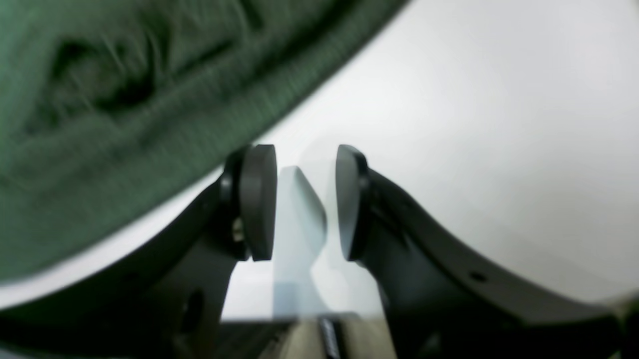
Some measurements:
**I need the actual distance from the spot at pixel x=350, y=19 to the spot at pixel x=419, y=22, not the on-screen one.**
28 mm

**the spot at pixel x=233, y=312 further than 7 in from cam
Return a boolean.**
false

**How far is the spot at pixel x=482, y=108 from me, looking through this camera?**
99 mm

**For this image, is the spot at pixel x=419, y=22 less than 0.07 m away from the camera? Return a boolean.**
false

